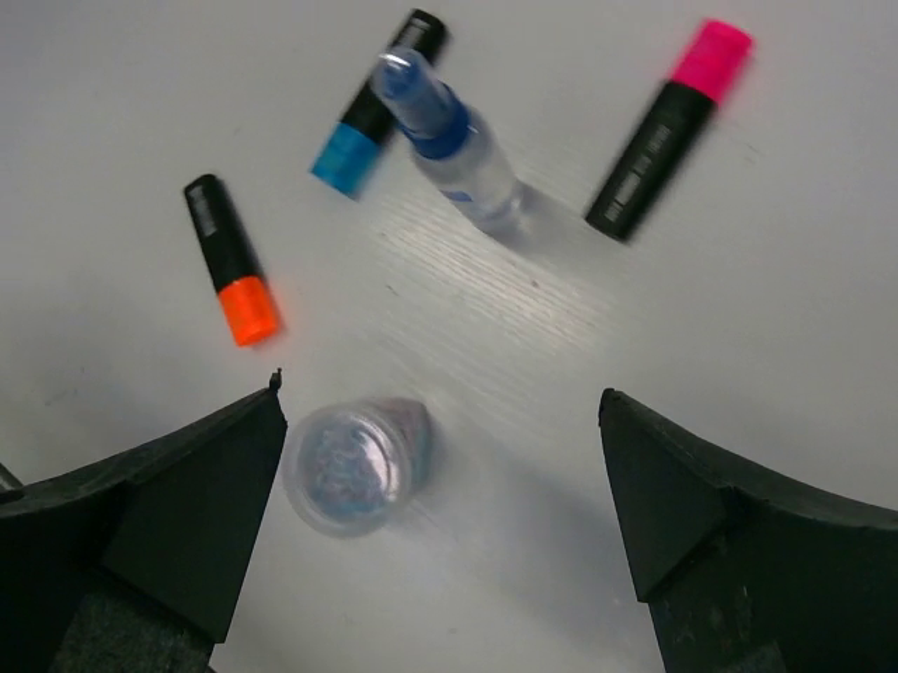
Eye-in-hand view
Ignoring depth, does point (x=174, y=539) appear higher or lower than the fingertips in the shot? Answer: Lower.
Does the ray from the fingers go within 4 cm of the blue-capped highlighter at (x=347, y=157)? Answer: No.
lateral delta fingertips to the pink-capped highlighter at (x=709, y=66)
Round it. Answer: Right by 12 cm.
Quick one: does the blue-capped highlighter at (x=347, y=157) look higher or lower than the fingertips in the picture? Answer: Higher.
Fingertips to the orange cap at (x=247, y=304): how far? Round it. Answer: About 19 cm.
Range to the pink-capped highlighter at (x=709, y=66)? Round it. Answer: About 24 cm.
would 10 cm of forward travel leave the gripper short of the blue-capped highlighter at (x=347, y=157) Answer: Yes.
